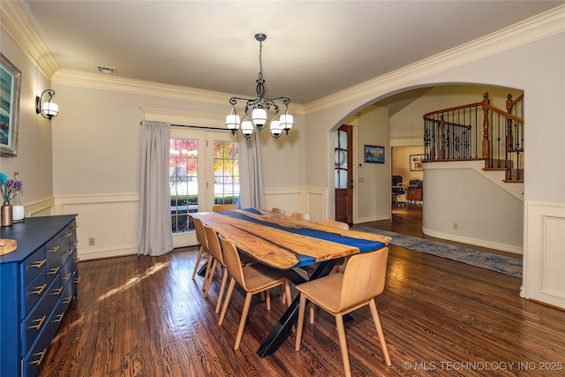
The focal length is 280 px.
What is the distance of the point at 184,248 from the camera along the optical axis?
4785mm

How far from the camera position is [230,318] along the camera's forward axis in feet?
8.09

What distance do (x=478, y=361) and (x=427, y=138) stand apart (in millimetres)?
4838

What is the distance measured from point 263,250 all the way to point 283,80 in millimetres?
3214

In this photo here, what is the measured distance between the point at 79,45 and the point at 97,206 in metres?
2.20

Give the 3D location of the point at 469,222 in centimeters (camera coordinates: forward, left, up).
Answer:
(478, -321, -59)

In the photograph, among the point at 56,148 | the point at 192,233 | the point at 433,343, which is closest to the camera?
the point at 433,343

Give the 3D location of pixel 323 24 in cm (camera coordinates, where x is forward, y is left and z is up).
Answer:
(275, -41, 162)

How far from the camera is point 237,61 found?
11.8 ft

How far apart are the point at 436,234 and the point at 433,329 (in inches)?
137

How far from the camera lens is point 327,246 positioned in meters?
1.93

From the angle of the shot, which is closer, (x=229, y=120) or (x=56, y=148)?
(x=229, y=120)

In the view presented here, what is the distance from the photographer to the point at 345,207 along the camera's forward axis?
261 inches

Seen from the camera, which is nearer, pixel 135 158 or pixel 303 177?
pixel 135 158

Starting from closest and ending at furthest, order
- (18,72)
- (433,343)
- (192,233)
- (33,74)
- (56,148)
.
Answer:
(433,343) → (18,72) → (33,74) → (56,148) → (192,233)

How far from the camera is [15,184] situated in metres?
2.36

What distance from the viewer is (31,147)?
3.06 meters

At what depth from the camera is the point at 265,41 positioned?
121 inches

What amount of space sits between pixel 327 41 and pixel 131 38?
212cm

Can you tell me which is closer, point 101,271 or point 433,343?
point 433,343

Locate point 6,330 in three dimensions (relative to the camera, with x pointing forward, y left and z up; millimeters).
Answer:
(1437, 1423, -733)

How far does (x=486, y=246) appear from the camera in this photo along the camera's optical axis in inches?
179

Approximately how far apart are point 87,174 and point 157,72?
1.81 meters
